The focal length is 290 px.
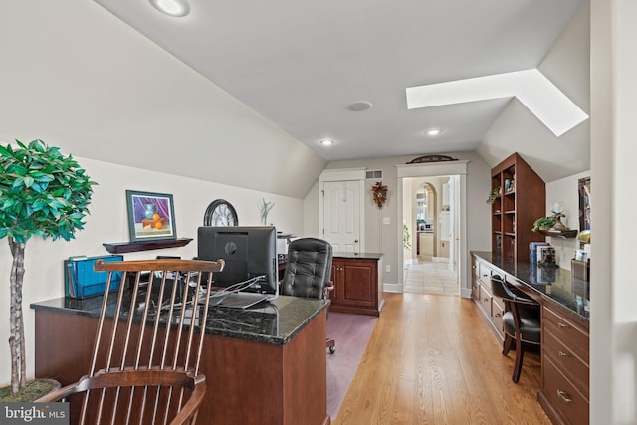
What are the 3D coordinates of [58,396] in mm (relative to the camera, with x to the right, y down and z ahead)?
(-921, 652, 1042)

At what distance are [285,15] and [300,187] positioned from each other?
3948mm

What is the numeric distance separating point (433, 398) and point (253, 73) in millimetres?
2905

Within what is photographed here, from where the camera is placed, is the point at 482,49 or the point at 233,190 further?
the point at 233,190

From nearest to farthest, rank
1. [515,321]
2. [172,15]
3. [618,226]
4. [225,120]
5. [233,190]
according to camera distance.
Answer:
[618,226] → [172,15] → [515,321] → [225,120] → [233,190]

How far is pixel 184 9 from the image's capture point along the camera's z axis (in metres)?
1.60

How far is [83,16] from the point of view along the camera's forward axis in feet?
4.96

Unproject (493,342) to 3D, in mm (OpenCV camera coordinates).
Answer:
(1918, 1432, 3232)

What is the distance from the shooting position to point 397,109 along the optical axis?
3168mm

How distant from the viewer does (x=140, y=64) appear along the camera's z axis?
1.91 meters

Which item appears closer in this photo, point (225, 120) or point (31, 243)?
point (31, 243)

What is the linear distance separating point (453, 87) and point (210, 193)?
9.46ft

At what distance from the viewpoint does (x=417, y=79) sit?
8.07 ft

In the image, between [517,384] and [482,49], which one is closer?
[482,49]

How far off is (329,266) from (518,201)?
259 centimetres

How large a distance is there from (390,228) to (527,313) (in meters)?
2.95

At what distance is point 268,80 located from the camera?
8.11 feet

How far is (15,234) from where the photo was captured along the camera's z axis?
1.50 meters

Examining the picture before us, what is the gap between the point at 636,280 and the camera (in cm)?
125

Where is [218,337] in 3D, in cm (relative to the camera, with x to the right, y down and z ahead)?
(-47, 59, 139)

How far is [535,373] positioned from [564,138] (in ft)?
6.91

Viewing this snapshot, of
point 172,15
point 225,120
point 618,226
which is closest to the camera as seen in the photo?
point 618,226

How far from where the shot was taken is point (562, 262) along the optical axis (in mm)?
3250
